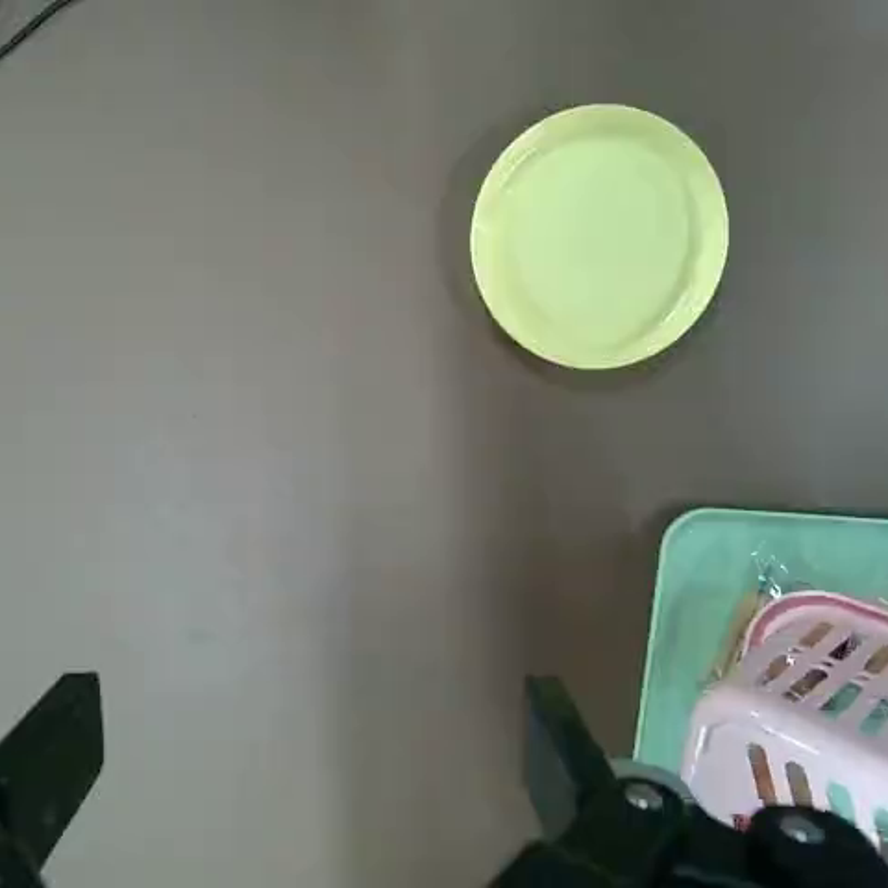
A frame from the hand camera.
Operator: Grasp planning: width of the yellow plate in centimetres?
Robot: 19 centimeters
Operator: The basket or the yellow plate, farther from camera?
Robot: the yellow plate
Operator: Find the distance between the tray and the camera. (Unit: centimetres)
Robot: 56 centimeters
